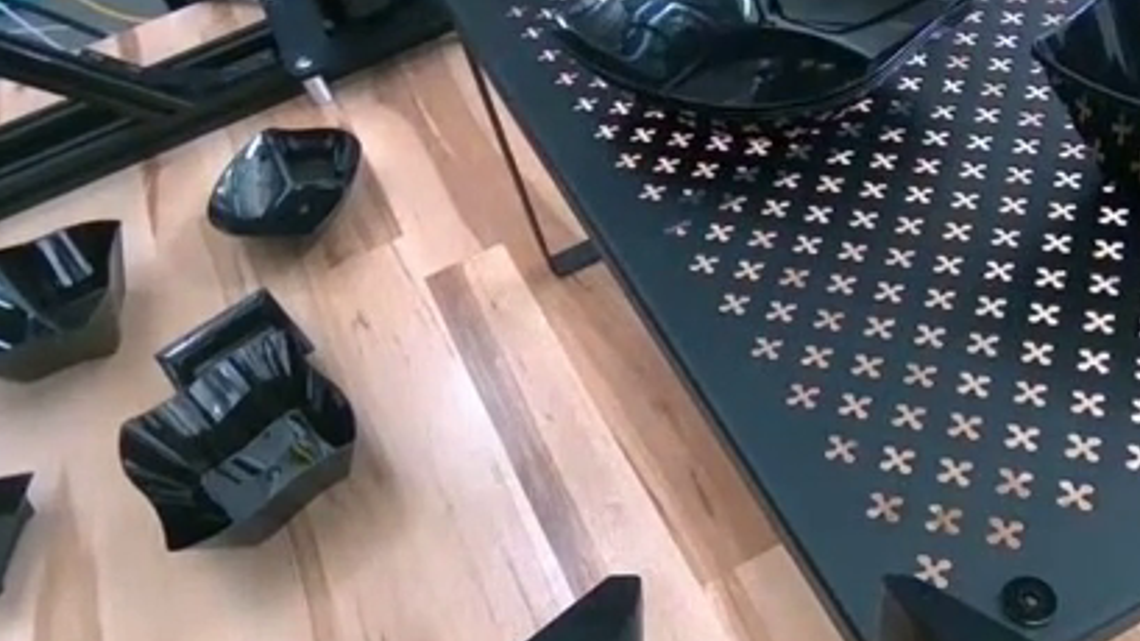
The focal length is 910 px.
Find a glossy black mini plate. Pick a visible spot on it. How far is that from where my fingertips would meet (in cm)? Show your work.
Where the fingertips would meet: at (774, 608), depth ≈ 10.9 cm
Glossy black mini plate: at (740, 34), depth ≈ 24.2 cm
Ahead = object depth − fingertip depth = 24.2 − 10.9 = 13.3 cm
Right of the fingertips ≈ 0.4 cm
Down from the fingertips ≈ -13.1 cm
Distance = √(ahead² + right² + down²) = √(13.3² + 0.4² + (-13.1)²) = 18.7 cm
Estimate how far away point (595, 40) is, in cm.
24.5
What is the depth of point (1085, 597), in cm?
15.9
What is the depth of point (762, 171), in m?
0.239
